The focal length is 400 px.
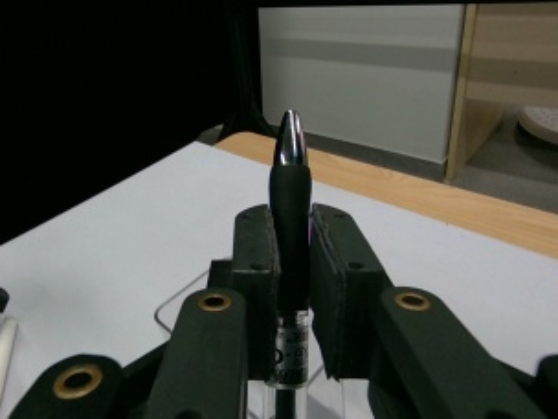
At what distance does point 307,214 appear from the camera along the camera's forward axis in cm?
9.5

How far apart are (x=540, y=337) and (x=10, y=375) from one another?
0.412 meters

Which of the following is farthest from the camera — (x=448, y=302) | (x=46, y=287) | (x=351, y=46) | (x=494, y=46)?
(x=351, y=46)

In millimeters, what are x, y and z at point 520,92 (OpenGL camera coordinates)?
(744, 361, -1274)

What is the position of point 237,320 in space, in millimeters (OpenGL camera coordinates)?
(-7, -17, -62)

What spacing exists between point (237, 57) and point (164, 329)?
1260mm

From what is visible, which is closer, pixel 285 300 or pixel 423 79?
pixel 285 300

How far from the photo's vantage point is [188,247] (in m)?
0.424

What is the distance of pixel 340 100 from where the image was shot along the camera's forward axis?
5.247ft

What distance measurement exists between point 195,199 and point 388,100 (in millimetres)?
1186

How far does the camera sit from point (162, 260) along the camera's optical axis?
1.351 feet

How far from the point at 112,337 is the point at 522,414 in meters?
0.346

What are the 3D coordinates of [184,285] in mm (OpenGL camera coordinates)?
(-91, -73, -376)

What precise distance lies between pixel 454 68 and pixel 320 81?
0.495m

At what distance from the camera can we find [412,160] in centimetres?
157.9

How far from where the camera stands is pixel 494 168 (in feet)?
5.179

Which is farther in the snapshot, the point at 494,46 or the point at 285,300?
the point at 494,46

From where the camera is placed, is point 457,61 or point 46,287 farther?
point 457,61

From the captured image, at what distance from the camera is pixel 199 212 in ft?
1.561

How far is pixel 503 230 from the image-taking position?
42.1cm

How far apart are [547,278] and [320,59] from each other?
1.374m

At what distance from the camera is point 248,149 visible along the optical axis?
0.638 m

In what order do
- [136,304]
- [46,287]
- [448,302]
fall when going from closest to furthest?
[448,302] < [136,304] < [46,287]
